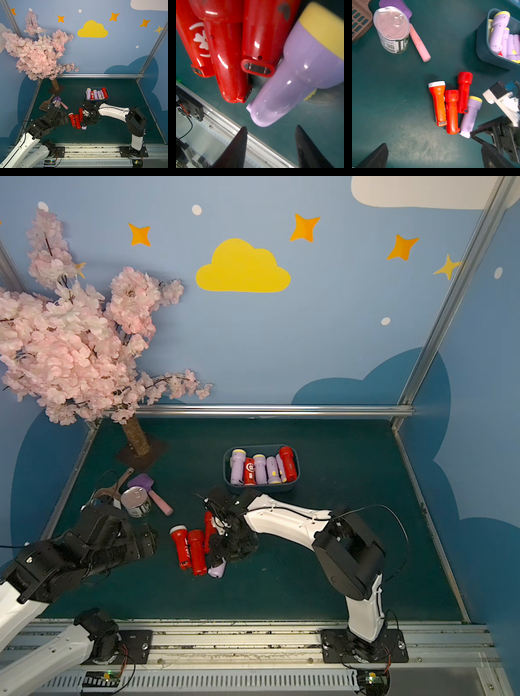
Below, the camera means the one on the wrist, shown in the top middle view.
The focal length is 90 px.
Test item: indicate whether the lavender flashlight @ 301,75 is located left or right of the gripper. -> right
